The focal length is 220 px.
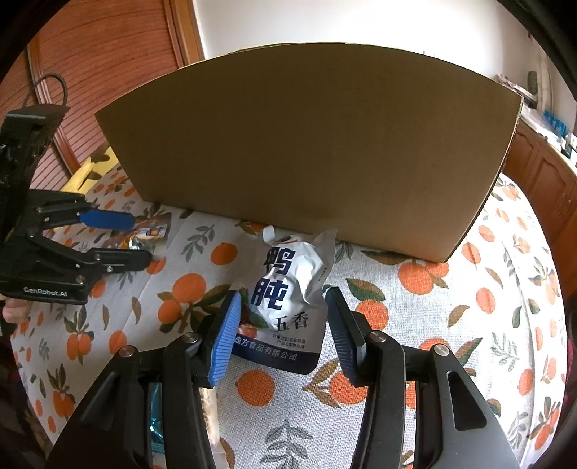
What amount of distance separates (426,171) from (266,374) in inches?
5.05

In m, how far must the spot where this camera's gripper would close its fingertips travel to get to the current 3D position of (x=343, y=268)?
0.043

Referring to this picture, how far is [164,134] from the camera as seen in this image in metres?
0.123

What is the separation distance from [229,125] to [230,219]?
0.288ft

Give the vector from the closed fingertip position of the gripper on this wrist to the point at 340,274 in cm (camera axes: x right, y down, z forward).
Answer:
(3.5, -1.4, 0.6)

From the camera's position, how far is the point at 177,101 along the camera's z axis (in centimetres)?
9.8

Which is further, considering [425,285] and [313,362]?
[425,285]

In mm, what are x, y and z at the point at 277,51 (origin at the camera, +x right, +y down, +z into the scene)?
(-2, -75, 65)

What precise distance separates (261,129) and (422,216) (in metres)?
0.097

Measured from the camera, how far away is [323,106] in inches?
3.17

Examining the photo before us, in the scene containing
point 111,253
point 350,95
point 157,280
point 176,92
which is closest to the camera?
point 350,95

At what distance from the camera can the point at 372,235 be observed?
132 millimetres

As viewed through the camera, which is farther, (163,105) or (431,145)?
(163,105)

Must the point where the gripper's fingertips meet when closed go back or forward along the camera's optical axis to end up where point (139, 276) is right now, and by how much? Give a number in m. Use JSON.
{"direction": "forward", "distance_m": 0.023}

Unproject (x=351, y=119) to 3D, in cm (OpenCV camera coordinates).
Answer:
(2.9, -5.0, 8.0)

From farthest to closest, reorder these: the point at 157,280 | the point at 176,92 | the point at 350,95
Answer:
1. the point at 157,280
2. the point at 176,92
3. the point at 350,95

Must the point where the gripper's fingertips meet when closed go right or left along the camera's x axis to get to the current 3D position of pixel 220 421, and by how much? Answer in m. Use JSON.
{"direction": "left", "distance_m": 0.034}

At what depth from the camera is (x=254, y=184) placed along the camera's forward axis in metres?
0.136

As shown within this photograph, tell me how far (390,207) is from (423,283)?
0.058 meters

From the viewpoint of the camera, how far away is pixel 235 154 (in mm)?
120

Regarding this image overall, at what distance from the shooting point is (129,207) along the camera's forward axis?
0.220 meters

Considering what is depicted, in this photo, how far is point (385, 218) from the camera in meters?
0.118

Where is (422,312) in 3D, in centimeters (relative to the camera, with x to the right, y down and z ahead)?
(8.4, 4.5, 10.9)

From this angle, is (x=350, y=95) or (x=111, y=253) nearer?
(x=350, y=95)

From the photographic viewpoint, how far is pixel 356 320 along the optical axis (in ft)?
0.285

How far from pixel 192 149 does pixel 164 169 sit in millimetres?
48

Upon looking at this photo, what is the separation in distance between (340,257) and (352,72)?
4.33 inches
